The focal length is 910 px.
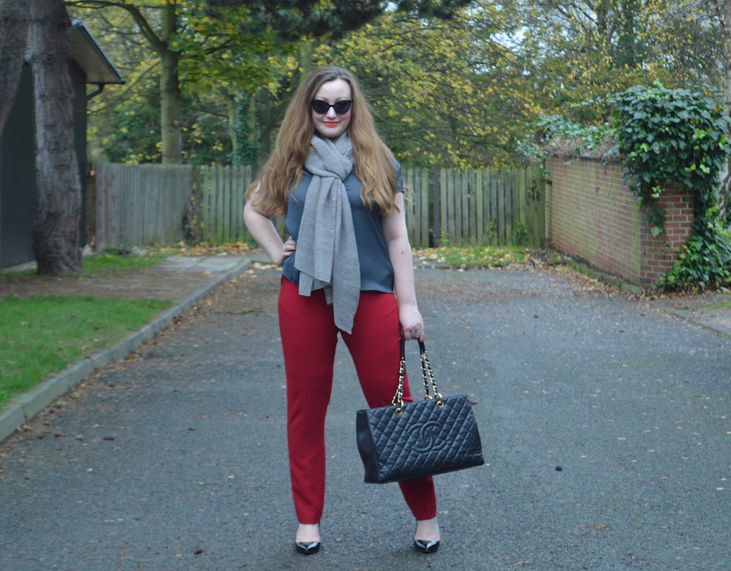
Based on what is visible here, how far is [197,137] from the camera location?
33406 mm

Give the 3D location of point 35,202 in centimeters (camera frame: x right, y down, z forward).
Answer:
(-582, -146, 1598)

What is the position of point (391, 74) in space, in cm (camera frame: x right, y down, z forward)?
(72, -581, 2497)

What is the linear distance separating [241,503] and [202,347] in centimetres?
460

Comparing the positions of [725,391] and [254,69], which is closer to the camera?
[725,391]

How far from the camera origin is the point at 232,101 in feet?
94.6

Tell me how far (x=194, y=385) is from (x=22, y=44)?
509 cm

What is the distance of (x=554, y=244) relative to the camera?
1919 cm

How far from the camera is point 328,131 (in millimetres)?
3484

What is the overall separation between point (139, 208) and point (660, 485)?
17027 millimetres

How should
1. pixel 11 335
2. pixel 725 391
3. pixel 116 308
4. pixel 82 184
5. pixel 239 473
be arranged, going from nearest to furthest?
pixel 239 473, pixel 725 391, pixel 11 335, pixel 116 308, pixel 82 184

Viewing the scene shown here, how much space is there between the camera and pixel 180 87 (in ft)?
72.3

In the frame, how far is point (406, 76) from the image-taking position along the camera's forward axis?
25.0m

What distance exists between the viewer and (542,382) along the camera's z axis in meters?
7.07

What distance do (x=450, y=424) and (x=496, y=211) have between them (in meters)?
18.0

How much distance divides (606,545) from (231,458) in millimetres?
2207

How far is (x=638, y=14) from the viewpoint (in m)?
25.9

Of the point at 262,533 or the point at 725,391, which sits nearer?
the point at 262,533

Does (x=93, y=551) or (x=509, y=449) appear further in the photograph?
(x=509, y=449)

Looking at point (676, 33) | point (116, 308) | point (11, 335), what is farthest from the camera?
point (676, 33)

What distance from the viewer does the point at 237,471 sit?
15.8ft

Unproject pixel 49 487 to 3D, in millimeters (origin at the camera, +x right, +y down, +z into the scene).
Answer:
(-1599, 1022, 4582)

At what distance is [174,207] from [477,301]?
10704mm
